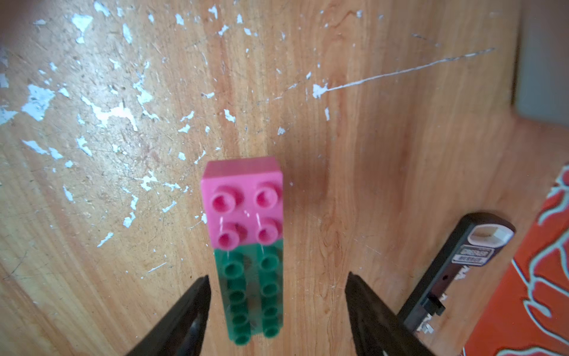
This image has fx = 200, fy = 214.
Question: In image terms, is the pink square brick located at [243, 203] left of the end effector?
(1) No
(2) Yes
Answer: 2

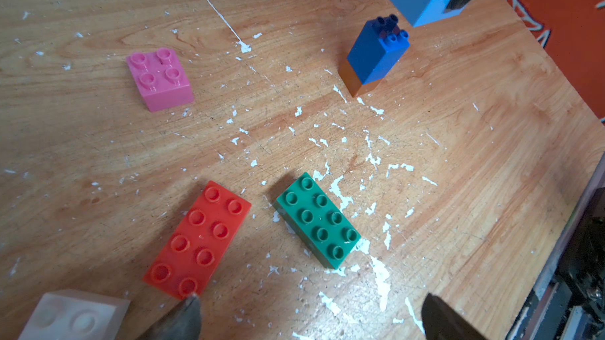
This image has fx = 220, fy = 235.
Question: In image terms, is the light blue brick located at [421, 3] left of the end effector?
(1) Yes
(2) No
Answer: 2

